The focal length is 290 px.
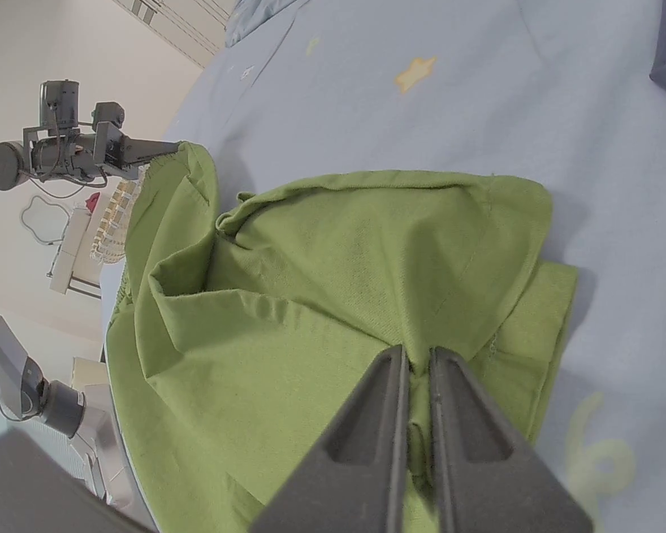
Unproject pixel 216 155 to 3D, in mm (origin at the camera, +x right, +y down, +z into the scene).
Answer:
(-167, -145, 388)

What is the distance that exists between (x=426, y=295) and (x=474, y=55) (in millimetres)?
148

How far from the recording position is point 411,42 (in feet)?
0.575

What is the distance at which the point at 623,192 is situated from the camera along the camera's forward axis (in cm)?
6.7

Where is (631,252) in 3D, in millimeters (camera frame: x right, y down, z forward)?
(94, 1, 63)

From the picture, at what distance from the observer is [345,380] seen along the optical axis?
0.125 m

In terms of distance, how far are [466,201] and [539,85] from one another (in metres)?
0.078

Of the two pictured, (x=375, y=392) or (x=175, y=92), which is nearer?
(x=375, y=392)

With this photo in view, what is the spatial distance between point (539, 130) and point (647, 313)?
0.086m

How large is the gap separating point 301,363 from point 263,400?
3.5 centimetres

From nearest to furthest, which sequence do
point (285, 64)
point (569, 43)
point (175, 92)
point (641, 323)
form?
point (641, 323) < point (569, 43) < point (285, 64) < point (175, 92)

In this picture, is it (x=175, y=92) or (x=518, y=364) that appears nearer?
(x=518, y=364)

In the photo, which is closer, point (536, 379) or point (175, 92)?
point (536, 379)

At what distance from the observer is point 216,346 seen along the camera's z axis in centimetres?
19.2

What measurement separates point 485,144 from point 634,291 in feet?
0.288

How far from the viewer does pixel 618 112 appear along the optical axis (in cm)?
6.9

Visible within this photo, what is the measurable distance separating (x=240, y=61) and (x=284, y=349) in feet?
2.242

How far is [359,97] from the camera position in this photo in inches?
7.69

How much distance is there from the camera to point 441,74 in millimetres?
144

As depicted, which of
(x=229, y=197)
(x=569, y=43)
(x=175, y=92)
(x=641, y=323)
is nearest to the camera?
(x=641, y=323)

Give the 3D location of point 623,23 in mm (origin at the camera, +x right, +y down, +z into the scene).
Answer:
(139, -117, 64)

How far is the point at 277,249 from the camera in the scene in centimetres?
16.7

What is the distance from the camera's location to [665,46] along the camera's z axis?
0.161 ft
